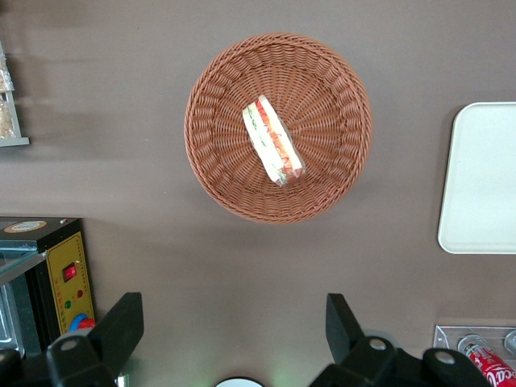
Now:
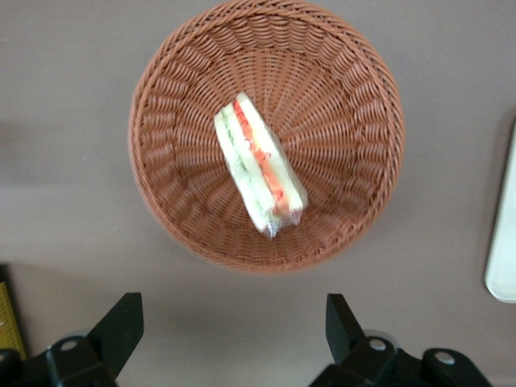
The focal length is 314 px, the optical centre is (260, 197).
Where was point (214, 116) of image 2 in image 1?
[242, 110]
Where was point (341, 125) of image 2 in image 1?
[330, 119]
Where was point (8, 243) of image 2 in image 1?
[84, 202]
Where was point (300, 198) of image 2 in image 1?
[300, 163]
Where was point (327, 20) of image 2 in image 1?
[320, 48]
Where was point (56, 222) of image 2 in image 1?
[121, 187]
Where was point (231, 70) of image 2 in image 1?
[255, 79]
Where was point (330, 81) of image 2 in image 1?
[323, 88]
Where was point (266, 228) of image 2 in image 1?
[277, 180]
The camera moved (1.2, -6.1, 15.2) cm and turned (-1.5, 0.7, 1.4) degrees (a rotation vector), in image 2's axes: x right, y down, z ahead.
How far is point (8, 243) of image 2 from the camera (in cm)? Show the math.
Same point in image 1: (84, 202)
Lens distortion: small
With the camera's turn undone = (84, 202) rotated by (1.5, -0.7, -1.4) degrees = (79, 198)
Parallax in x = 79 - 8 = 71 px
Pixels from centre = 79 - 260 = -181 px
Depth = (focal length * move right - pixels from centre * move ahead) / parallax = (314 * 1.2 - (-181) * 15.2) / 71 = (376.8 - (-2751.2)) / 71 = 3128 / 71 = 44.1 cm
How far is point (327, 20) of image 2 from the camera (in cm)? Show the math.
Same point in image 1: (320, 48)
Lens distortion: small
With the camera's turn undone = (320, 48) rotated by (1.5, -0.7, -1.4) degrees = (313, 37)
Parallax in y = 37 - 20 = 17 px
Pixels from centre = 37 - 197 = -160 px
Depth = (focal length * move down - pixels from centre * move ahead) / parallax = (314 * (-6.1) - (-160) * 15.2) / 17 = (-1915.4 - (-2432)) / 17 = 516.6 / 17 = 30.4 cm
